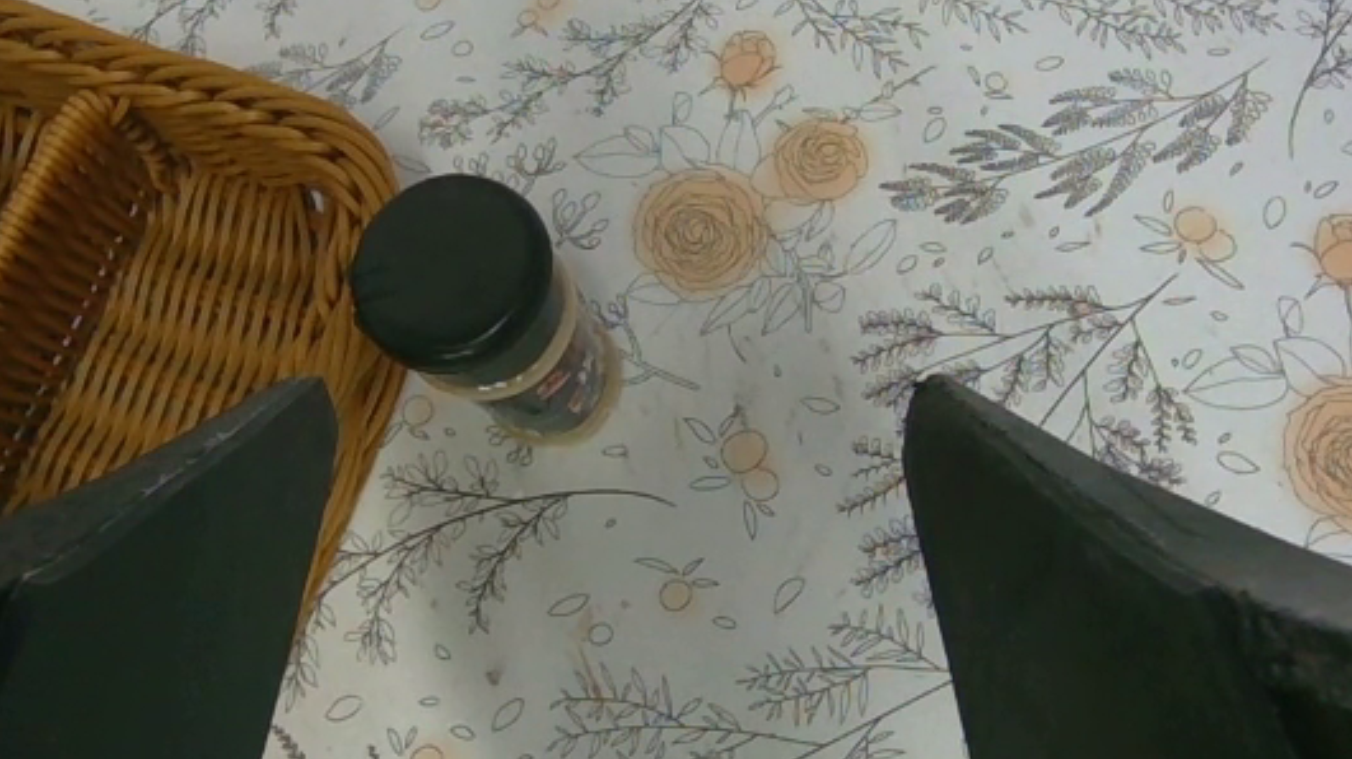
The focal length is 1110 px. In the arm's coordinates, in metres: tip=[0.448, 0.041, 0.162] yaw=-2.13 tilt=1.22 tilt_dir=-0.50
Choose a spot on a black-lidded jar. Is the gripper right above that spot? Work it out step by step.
Black-lidded jar: at (459, 283)
Going straight down, the gripper lands at: (710, 526)
Error right in the image ≈ -0.039 m
Error up in the image ≈ 0.036 m
Image right, in the arm's axes = (cos(yaw), sin(yaw)) = (cos(-2.13), sin(-2.13)) = (-0.531, -0.848)
Image up, in the arm's axes = (-sin(yaw), cos(yaw)) = (0.848, -0.531)
Move = error right × image right + error up × image up = -0.039 × (-0.531, -0.848) + 0.036 × (0.848, -0.531) = (0.051, 0.014) m
New position = tip + move = (0.448, 0.041) + (0.051, 0.014) = (0.499, 0.055) m
Distance to move = √(0.051² + 0.014²) = 0.053 m
Lined up (within 0.02 m)? 0.053 ≥ 0.02, so no
